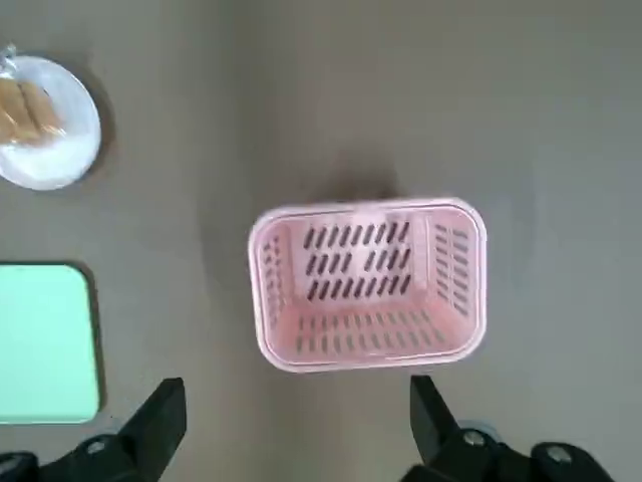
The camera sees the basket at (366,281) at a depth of 0.610 m.
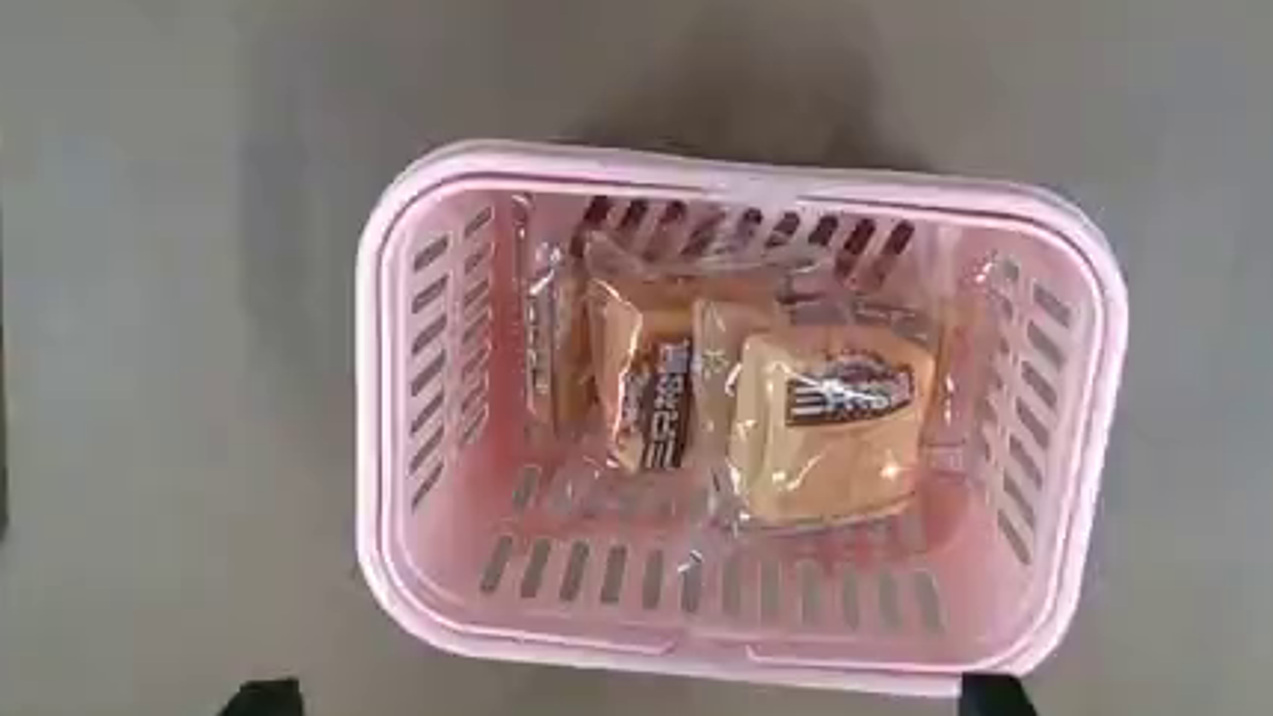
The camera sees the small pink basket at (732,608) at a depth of 0.465 m.
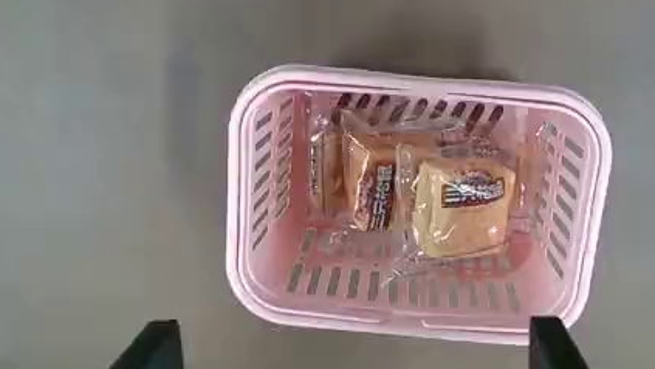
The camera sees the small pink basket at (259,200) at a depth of 0.475 m.
